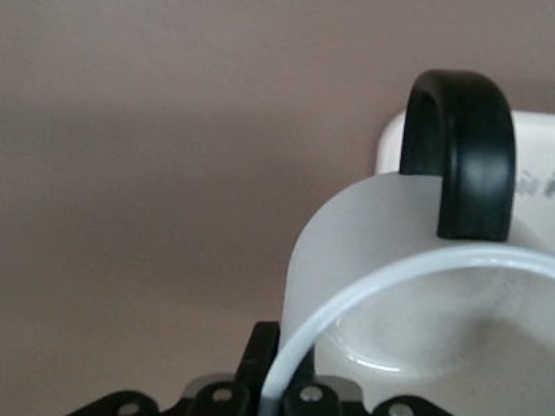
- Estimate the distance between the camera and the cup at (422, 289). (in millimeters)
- ~202 millimetres
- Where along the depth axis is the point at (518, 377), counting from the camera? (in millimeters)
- ~177 millimetres
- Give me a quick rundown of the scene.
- A white mug with a black handle lies on its side in the lower right, its opening facing the camera. Behind it is another white object with some faint printing, and black gripper fingers show along the bottom edge. The rest is a plain brownish surface with soft shadows.
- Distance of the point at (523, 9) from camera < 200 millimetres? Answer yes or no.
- no
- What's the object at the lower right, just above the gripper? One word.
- Mug
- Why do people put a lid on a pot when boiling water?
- It traps heat so the water boils faster.
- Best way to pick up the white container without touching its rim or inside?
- Grasp it by the handle.
